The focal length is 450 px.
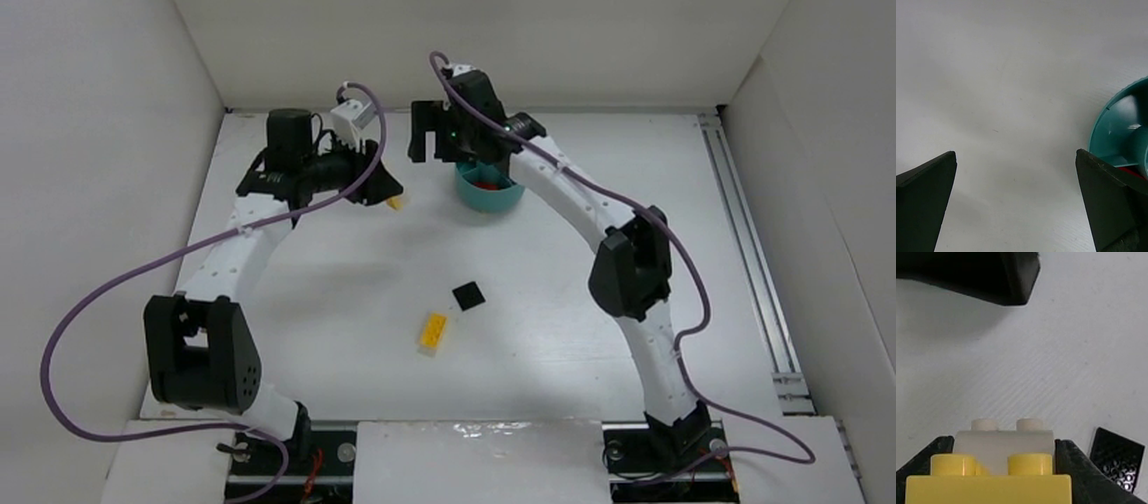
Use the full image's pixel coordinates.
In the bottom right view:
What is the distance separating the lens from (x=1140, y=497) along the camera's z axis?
0.388 m

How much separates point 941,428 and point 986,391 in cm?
4.7

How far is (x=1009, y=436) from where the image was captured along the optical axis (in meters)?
0.129

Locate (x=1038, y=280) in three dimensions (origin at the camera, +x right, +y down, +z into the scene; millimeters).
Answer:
(15, -86, 406)

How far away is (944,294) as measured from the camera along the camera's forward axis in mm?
371

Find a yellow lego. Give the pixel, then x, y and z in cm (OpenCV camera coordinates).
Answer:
[990, 491], at (-0.6, 2.2, 8.7)

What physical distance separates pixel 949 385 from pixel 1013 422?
59 millimetres

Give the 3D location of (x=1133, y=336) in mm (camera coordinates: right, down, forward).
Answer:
(105, -38, 427)

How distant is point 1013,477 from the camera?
0.291 feet

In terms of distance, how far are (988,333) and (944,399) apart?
0.068 meters

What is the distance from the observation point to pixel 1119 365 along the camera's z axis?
1.358ft

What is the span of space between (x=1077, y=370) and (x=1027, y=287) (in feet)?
0.861

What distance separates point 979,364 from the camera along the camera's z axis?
14.42 inches

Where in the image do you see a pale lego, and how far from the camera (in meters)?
(1005, 441), 0.128 meters

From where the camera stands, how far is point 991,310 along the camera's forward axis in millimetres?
382

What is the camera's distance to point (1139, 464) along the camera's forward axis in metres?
0.391
